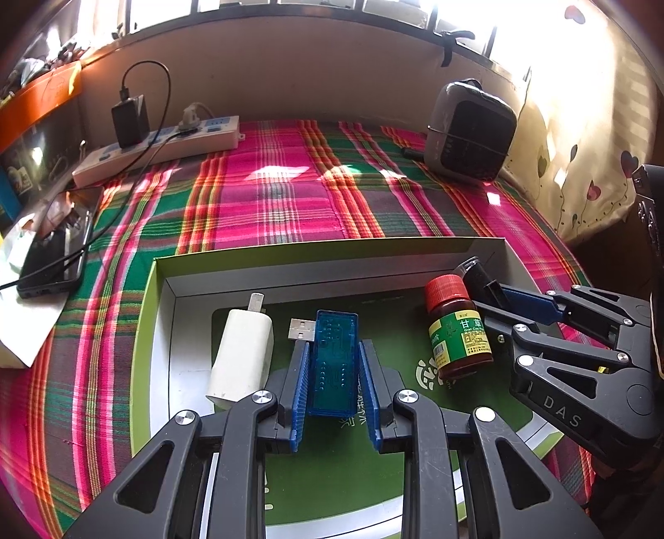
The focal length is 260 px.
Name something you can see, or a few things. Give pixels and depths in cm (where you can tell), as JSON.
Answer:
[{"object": "clear cap", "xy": [481, 277]}, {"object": "grey fan-like appliance", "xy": [473, 132], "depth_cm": 23.8}, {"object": "white plug charger", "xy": [243, 356], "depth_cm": 9.3}, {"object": "plaid cloth", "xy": [282, 199], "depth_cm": 21.1}, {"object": "brown medicine bottle", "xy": [456, 331], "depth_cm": 12.3}, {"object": "cabled phone", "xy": [54, 257]}]

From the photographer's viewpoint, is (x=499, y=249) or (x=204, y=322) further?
(x=499, y=249)

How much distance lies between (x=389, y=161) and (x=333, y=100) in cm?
19.0

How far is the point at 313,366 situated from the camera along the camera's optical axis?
0.377 ft

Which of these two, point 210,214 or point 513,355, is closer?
point 513,355

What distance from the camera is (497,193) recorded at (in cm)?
31.6

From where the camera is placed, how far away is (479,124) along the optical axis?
228 mm

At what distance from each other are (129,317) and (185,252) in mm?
62

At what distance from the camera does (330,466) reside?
3.81 inches

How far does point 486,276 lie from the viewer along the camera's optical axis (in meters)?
0.148

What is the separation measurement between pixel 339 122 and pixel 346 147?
0.326 feet

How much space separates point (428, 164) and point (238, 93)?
0.332 meters

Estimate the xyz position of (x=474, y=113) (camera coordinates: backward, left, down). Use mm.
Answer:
(-219, -170, -200)

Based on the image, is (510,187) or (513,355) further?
(510,187)

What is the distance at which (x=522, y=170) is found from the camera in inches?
16.83

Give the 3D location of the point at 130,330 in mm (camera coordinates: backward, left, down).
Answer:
(-120, 123, 30)

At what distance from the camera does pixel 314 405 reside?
10.5 centimetres

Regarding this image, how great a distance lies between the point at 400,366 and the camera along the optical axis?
13.4 cm
